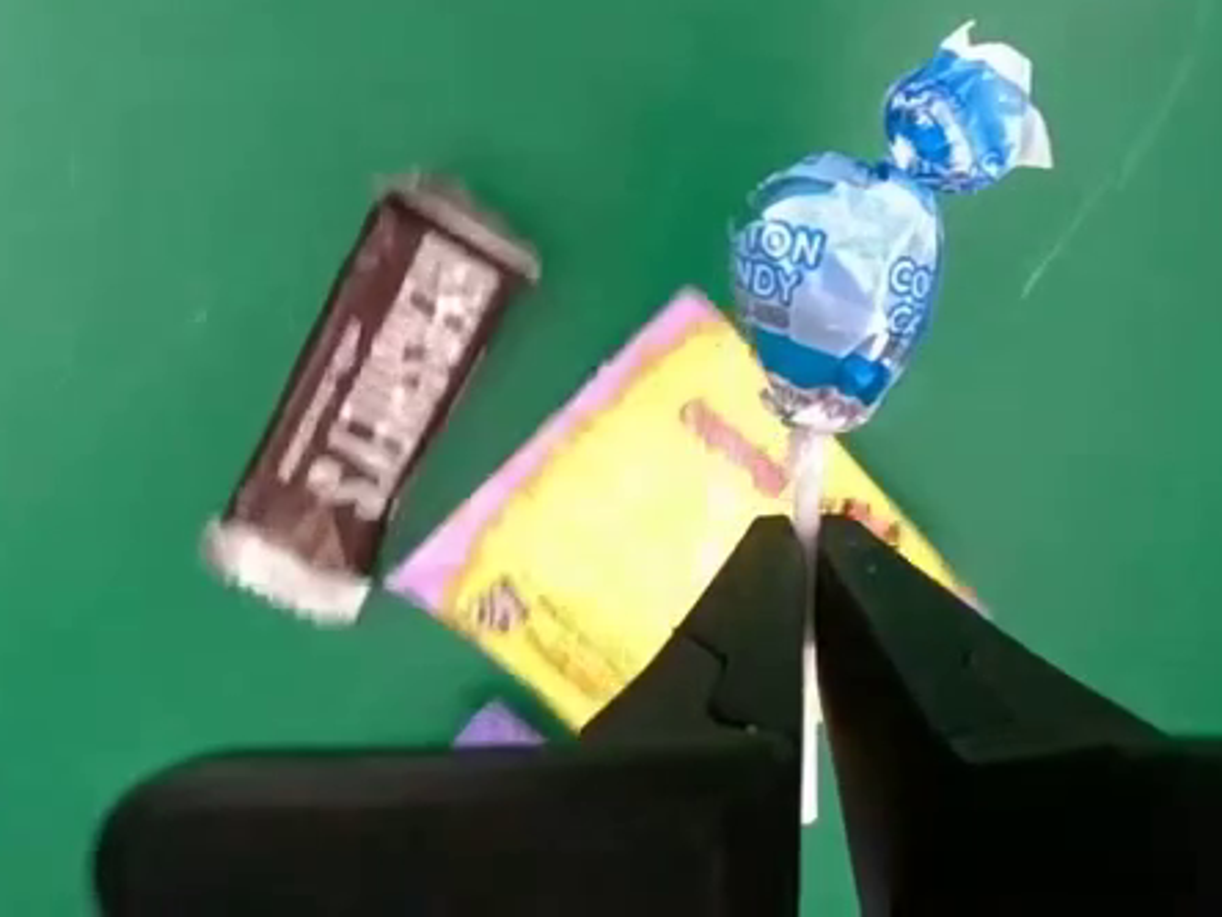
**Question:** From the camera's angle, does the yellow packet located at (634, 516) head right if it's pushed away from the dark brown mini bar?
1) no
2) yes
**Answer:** 2)

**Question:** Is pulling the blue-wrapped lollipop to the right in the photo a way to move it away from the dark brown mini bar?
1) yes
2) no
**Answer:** 1)

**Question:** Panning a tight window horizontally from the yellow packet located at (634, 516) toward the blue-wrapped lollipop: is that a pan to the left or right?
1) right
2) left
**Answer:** 1)

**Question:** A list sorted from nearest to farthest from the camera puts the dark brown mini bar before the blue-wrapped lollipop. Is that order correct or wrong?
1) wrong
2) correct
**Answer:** 1)

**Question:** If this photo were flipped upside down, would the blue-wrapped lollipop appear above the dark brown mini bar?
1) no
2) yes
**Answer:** 1)

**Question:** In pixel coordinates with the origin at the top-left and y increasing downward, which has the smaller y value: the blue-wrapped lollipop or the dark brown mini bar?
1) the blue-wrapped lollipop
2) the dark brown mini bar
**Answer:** 1)

